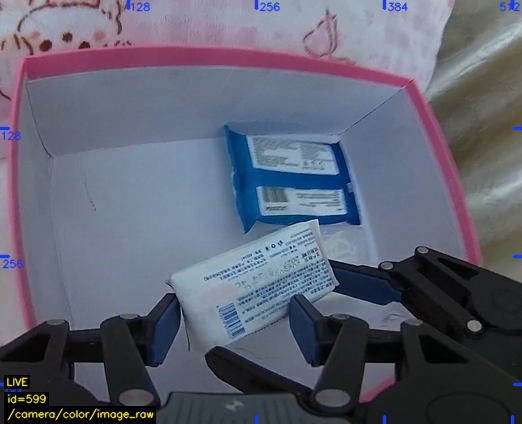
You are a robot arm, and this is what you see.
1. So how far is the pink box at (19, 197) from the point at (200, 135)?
167 millimetres.
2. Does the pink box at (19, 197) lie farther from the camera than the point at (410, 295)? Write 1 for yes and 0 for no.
0
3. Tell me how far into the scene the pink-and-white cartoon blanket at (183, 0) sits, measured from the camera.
188 millimetres.
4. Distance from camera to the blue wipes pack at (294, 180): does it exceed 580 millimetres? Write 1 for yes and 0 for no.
0
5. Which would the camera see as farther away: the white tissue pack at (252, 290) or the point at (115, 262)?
The point at (115, 262).
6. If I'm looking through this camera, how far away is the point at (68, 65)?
131 millimetres.
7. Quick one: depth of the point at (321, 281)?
162 millimetres.
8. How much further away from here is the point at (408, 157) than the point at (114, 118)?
79 millimetres.
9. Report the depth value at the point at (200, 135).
257 millimetres.
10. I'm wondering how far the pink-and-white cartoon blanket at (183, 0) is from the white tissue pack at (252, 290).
187 millimetres.
